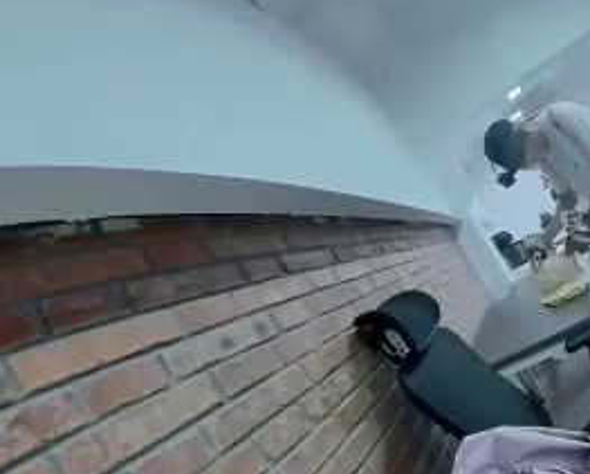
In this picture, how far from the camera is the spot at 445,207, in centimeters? about 216.9 cm
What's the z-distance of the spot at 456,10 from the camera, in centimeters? about 255.6 cm
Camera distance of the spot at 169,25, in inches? about 31.8 in
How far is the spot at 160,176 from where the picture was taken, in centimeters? about 47.6 cm
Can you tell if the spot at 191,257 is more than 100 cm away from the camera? no
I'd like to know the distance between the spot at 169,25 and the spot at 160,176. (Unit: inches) about 22.2 in
